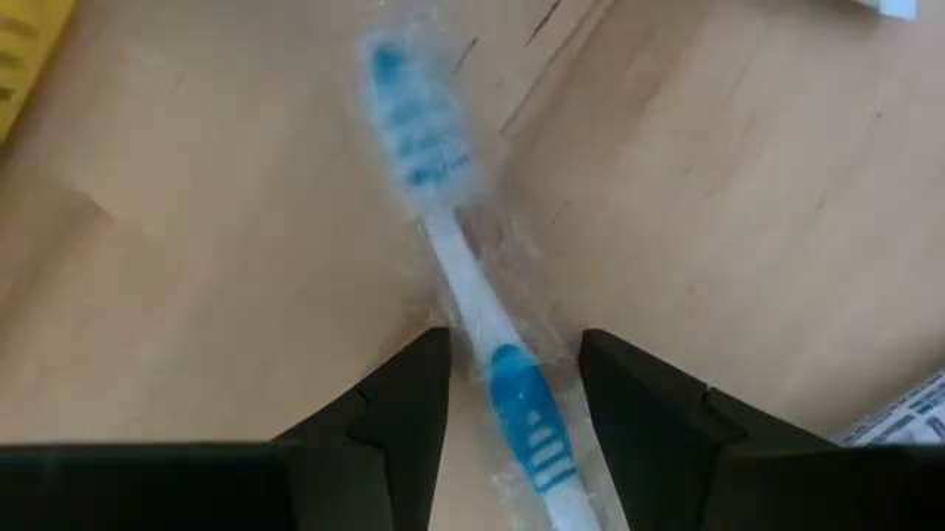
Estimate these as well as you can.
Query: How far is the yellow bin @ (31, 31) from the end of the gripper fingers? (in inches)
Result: The gap is 4.8in.
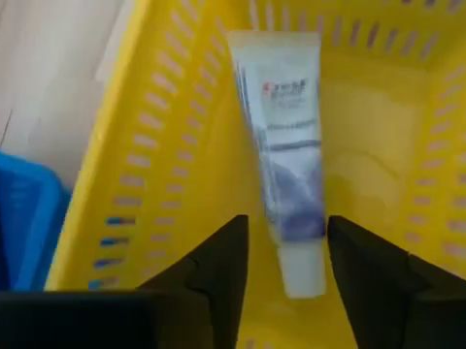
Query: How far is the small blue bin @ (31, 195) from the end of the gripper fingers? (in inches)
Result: The gap is 5.1in.
